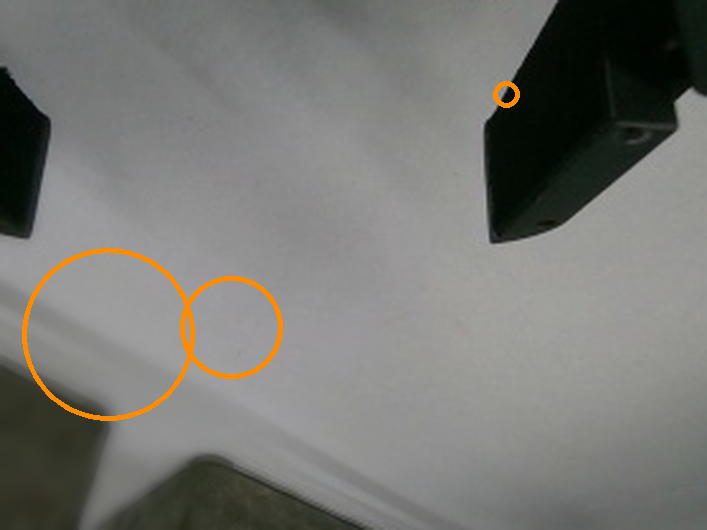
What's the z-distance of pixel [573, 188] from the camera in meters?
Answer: 0.075 m from the camera.
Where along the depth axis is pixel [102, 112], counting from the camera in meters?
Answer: Approximately 0.130 m.
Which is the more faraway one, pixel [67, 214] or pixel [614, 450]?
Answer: Farther: pixel [614, 450]
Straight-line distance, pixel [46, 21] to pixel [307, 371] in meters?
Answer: Best guess: 0.130 m.
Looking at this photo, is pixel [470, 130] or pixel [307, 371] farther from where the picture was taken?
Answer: It's pixel [307, 371].
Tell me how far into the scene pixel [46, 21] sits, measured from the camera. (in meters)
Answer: It's about 0.116 m away.
